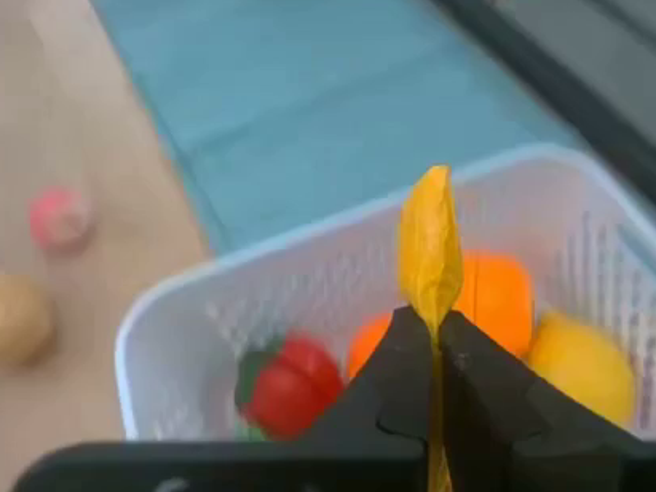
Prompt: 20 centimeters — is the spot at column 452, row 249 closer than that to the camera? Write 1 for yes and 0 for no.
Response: 1

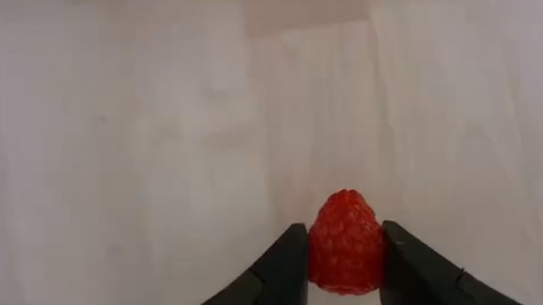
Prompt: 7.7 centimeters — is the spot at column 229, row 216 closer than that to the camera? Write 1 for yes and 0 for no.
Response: 0

